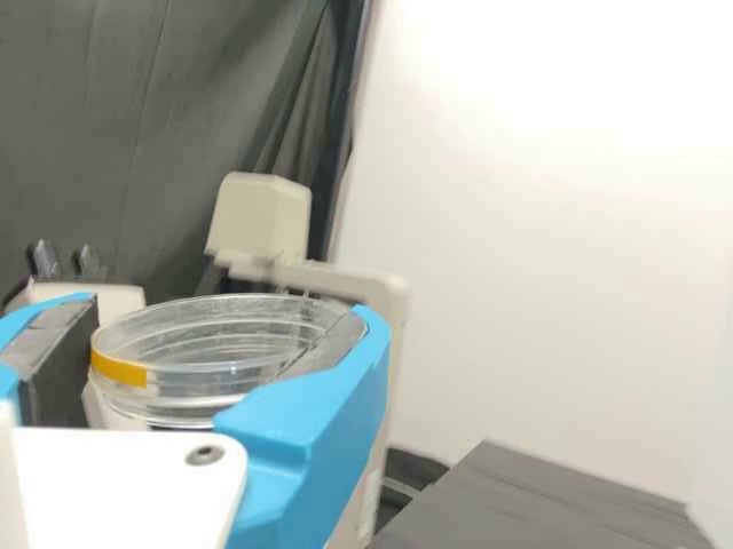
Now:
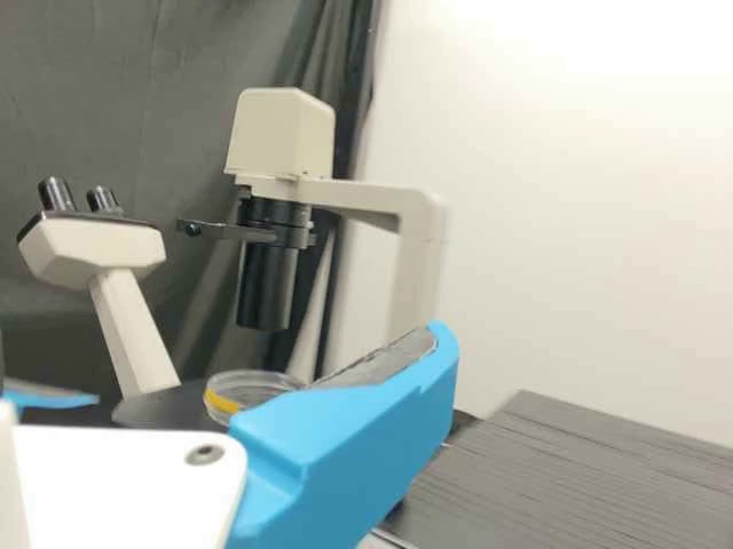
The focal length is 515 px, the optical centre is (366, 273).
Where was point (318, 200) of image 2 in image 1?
[291, 281]
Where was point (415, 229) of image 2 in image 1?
[377, 313]
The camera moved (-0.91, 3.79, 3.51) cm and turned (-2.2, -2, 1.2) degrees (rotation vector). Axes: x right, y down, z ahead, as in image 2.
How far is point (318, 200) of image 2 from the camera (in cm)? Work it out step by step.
Match in image 1: (291, 281)
Lens distortion: small
Corrected for the turn = (291, 281) rotated by (2.2, 2, -1.2) degrees = (309, 263)
Disparity in y = 263 - 200 = 63 px
Pixels from centre = 263 - 273 = -10 px
Depth = (focal length × move down - pixels from centre × move ahead) / disparity = (515 × 3.79 - (-10) × 3.51) / 63 = (1951.85 - (-35.1)) / 63 = 1986.95 / 63 = 31.5 cm
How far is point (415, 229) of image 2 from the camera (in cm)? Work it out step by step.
Match in image 1: (377, 313)
Lens distortion: small
Corrected for the turn = (377, 313) rotated by (2.2, 2, -1.2) degrees = (396, 293)
Disparity in y = 293 - 229 = 64 px
Pixels from centre = 293 - 273 = 20 px
Depth = (focal length × move down - pixels from centre × move ahead) / disparity = (515 × 3.79 - 20 × 3.51) / 64 = (1951.85 - 70.2) / 64 = 1881.65 / 64 = 29.4 cm
